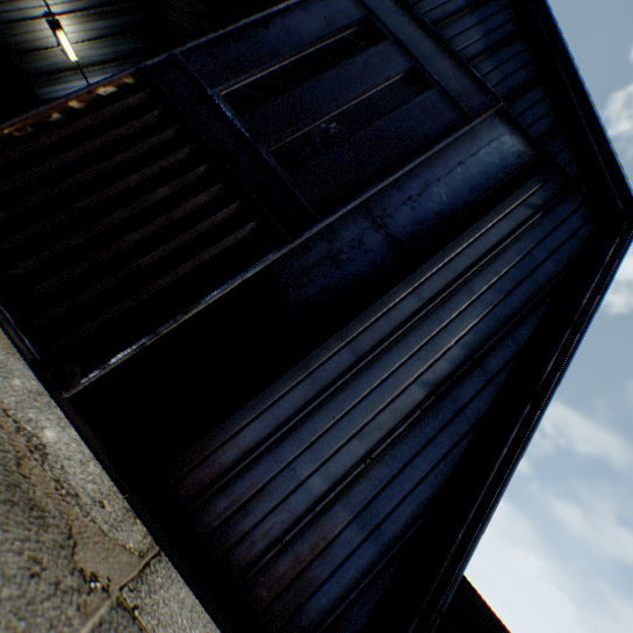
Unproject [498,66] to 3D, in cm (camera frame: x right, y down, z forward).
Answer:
(451, -611, 907)

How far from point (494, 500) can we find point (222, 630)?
14.4 feet

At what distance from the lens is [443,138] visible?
798 centimetres

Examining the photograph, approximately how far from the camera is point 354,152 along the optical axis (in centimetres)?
760

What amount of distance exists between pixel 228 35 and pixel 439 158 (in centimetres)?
512

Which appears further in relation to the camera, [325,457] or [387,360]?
[387,360]

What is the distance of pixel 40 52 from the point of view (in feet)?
68.3

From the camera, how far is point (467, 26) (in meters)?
9.32

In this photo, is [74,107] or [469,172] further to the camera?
[469,172]

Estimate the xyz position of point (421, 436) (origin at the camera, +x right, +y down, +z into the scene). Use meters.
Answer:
(1.83, 2.09, 6.29)

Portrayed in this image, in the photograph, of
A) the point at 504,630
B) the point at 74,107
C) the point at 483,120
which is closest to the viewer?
the point at 74,107

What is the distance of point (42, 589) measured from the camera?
2.97m

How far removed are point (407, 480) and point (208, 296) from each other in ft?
14.8

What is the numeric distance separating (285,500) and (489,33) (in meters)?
11.7

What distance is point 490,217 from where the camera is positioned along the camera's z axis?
7772mm

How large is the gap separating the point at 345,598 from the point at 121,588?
3.31m

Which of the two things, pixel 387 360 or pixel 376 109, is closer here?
pixel 387 360

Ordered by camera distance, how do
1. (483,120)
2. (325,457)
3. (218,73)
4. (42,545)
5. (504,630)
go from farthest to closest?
(504,630)
(483,120)
(218,73)
(325,457)
(42,545)

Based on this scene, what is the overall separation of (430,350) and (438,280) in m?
1.43

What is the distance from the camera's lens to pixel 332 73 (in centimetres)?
810

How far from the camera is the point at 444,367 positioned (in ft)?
22.0

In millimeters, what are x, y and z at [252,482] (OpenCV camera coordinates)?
(-976, 2611, 5798)

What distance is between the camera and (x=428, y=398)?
256 inches
